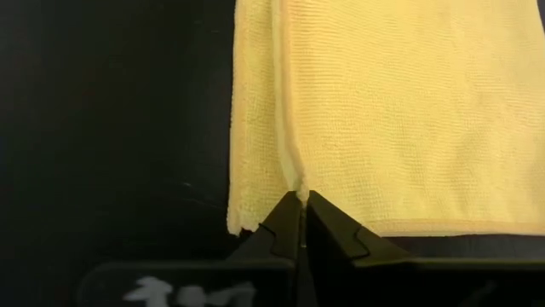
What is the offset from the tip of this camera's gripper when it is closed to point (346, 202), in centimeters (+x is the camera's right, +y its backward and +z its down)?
(2.3, -1.9, 0.3)

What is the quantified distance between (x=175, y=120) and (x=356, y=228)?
91 millimetres

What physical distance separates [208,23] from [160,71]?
0.117 ft

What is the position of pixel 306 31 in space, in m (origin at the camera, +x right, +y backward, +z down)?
(0.017, -0.142, -0.063)

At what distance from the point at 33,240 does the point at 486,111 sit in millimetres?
228

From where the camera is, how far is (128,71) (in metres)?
0.126

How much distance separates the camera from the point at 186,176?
120 millimetres

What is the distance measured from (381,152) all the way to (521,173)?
0.090 metres

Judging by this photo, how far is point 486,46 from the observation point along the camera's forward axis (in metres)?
0.169

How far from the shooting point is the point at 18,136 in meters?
0.110

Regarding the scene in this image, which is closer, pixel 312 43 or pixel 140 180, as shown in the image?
pixel 140 180

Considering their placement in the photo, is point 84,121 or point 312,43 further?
point 312,43

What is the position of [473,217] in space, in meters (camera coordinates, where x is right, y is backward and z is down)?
(0.104, -0.142, 0.032)

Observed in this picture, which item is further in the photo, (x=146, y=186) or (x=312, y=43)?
(x=312, y=43)

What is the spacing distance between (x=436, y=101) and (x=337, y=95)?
60 mm

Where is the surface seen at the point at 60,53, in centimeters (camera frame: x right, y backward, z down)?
(-9.5, -12.2, -4.5)

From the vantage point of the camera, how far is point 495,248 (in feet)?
0.471

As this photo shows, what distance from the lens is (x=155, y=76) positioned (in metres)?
0.128

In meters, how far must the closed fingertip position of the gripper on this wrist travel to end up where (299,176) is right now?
0.018

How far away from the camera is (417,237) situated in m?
0.136

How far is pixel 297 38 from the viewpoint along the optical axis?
0.458 ft

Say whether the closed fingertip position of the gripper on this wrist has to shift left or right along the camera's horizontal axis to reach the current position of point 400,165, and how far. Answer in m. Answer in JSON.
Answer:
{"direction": "right", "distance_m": 0.053}

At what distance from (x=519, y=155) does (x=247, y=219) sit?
159 millimetres

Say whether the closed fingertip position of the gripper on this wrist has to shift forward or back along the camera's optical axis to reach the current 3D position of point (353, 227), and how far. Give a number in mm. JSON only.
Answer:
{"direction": "back", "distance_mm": 36}

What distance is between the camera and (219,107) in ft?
0.431
